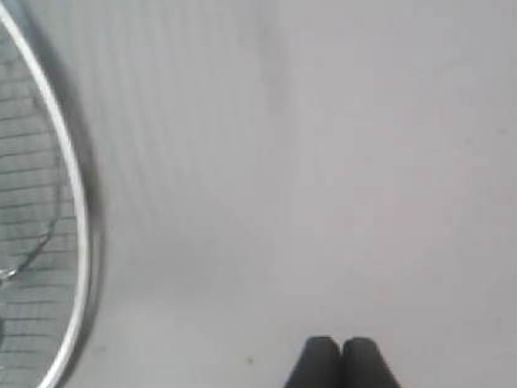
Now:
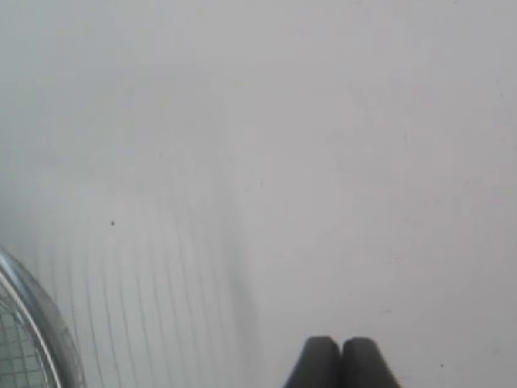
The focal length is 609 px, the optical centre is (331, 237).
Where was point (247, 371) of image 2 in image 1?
[275, 142]
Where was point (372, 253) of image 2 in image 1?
out of view
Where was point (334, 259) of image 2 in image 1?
[381, 6]
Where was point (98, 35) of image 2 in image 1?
out of view
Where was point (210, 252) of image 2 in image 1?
out of view
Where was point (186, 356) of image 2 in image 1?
[206, 124]
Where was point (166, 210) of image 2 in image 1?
out of view
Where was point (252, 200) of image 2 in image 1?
out of view
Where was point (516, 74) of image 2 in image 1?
out of view
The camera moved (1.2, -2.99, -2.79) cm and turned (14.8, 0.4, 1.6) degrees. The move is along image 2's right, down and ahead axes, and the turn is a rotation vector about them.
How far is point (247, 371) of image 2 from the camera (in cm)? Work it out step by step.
Same point in image 1: (275, 142)
Lens distortion: small
Without the rotation = (275, 142) rotated by (-14.8, -0.4, -1.6) degrees = (271, 302)
Shift in y = 302 - 371 = -69 px
Pixels from centre = 302 - 237 = 65 px
Depth = (focal length · move down - pixels from centre · move ahead) / shift = (609 · (-2.99) - 65 · (-2.79)) / (-69) = (-1820.91 - (-181.35)) / (-69) = -1639.56 / (-69) = 23.8 cm
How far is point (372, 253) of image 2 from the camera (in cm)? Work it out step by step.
Same point in image 1: out of view, so can't triangulate
Depth by eye ≈ 23.2 cm
